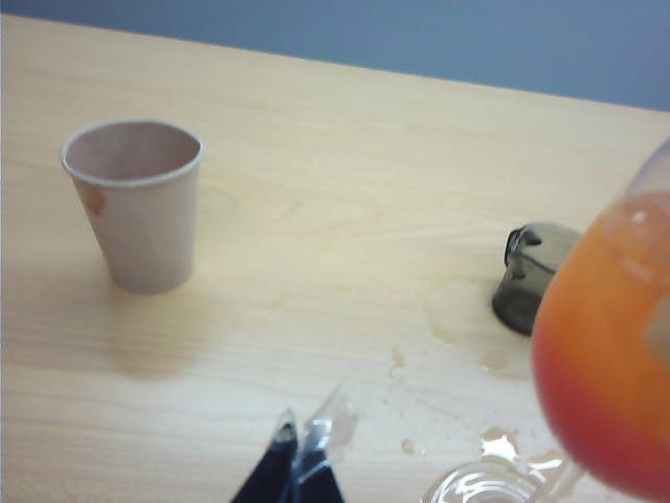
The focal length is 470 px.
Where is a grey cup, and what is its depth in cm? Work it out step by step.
Position in the image: (133, 168)
Opposite edges: (120, 286), (134, 120)
Apparent size = sqrt((134 - 120)^2 + (286 - 120)^2) = 167 px
True size ≈ 10.6 cm
Distance from the camera = focal length * true size / apparent size = 470 * 10.6 / 167 = 29.8 cm
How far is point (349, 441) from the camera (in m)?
0.253
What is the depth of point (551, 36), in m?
0.673
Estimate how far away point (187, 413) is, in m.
0.254
